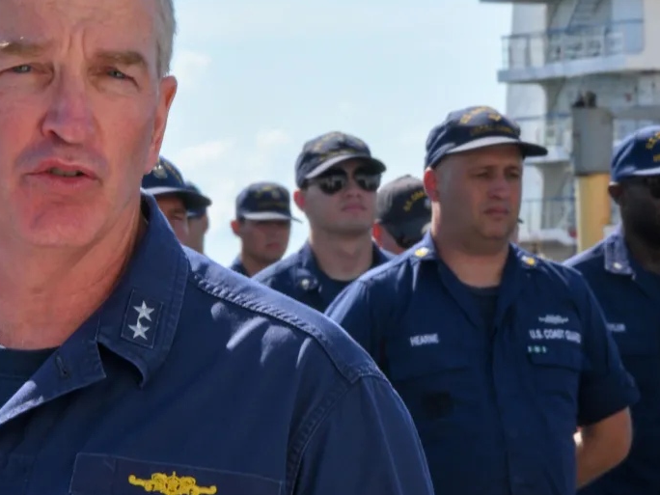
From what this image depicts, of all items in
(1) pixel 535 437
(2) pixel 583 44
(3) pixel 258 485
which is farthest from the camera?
(2) pixel 583 44

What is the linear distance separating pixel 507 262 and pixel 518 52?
32.6 meters

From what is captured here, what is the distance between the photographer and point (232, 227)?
12.6 m

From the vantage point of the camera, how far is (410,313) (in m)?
6.50

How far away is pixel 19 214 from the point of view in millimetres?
2583

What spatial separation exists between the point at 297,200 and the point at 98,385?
749 centimetres

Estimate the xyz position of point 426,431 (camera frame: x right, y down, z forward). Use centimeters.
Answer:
(31, 60, 635)

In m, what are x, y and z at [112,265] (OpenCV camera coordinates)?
(-0.30, 0.03, 2.68)

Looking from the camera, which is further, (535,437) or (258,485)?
(535,437)

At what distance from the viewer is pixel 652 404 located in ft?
25.5

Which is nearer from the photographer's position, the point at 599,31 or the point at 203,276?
the point at 203,276

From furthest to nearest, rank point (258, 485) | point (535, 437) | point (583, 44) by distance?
point (583, 44) → point (535, 437) → point (258, 485)

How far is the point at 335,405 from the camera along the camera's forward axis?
2.48 meters

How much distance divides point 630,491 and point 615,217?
2771 centimetres

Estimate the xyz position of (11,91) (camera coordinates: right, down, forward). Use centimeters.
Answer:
(-42, -21, 256)

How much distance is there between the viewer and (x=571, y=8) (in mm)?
37652

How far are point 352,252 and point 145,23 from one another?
257 inches

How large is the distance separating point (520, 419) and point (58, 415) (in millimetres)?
3874

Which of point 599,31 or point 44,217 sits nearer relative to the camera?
point 44,217

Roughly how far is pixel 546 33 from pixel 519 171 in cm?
3129

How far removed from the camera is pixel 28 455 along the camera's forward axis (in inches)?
98.2

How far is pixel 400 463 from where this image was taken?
2510 millimetres

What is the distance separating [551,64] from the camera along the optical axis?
37.2m
